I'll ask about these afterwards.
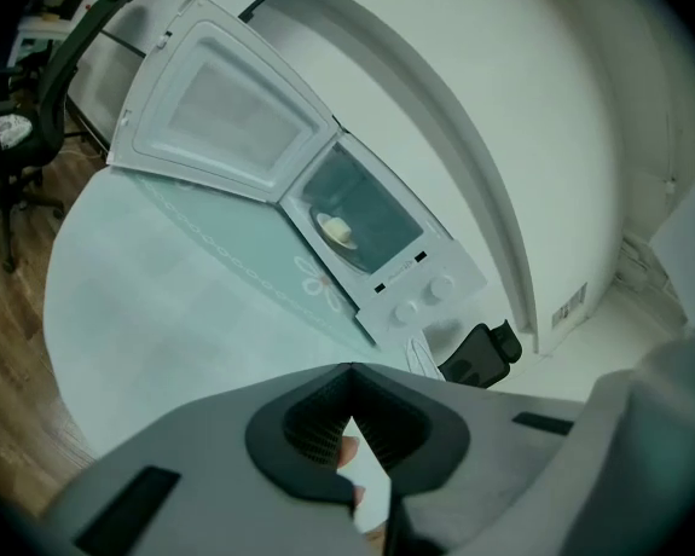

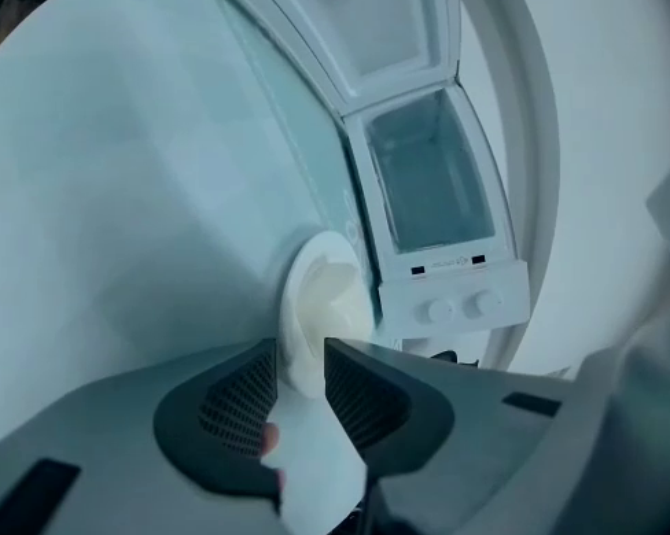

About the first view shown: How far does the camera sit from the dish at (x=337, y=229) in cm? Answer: ~42.3 cm
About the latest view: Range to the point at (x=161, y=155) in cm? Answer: ~6.4 cm
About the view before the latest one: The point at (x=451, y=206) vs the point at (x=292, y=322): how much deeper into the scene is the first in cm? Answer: ~59.1 cm
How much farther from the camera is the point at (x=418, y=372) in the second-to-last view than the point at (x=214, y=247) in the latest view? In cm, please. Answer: 36.9 cm
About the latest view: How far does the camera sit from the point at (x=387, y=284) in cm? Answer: ~35.4 cm
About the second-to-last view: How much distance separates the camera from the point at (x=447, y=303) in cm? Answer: ~29.7 cm
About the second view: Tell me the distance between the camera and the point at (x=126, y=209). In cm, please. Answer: ~5.2 cm
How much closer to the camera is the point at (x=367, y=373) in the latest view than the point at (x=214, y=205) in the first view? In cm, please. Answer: 19.6 cm
